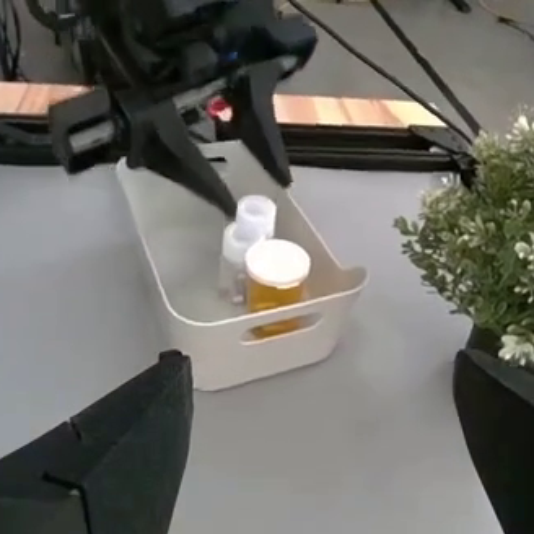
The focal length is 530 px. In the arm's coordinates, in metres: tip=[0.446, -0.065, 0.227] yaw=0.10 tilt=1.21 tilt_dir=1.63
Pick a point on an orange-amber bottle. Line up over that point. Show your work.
Orange-amber bottle: pixel (277, 280)
Where the gripper would land: below the picture
Gap right in the picture ~ -0.001 m
Gap up in the picture ~ 0.203 m
Picture right, in the arm's axes = (cos(yaw), sin(yaw)) = (cos(0.10), sin(0.10)) = (0.995, 0.100)
Picture up, in the arm's axes = (-sin(yaw), cos(yaw)) = (-0.100, 0.995)
Move = gap right * picture right + gap up * picture up = -0.001 * (0.995, 0.100) + 0.203 * (-0.100, 0.995) = (-0.021, 0.202) m
New position = tip + move = (0.446, -0.065) + (-0.021, 0.202) = (0.425, 0.137) m
Length of the move = sqrt((-0.021)**2 + 0.202**2) = 0.203 m
Lined up before moving (within 0.02 m)? 0.203 >= 0.02, so no
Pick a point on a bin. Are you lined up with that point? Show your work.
Bin: pixel (256, 352)
Where the gripper would land: below the picture
Gap right in the picture ~ -0.010 m
Gap up in the picture ~ 0.159 m
Picture right, in the arm's axes = (cos(yaw), sin(yaw)) = (cos(0.10), sin(0.10)) = (0.995, 0.100)
Picture up, in the arm's axes = (-sin(yaw), cos(yaw)) = (-0.100, 0.995)
Move = gap right * picture right + gap up * picture up = -0.010 * (0.995, 0.100) + 0.159 * (-0.100, 0.995) = (-0.026, 0.157) m
New position = tip + move = (0.446, -0.065) + (-0.026, 0.157) = (0.420, 0.092) m
Length of the move = sqrt((-0.026)**2 + 0.157**2) = 0.159 m
Lined up (within 0.02 m)? 0.159 >= 0.02, so no
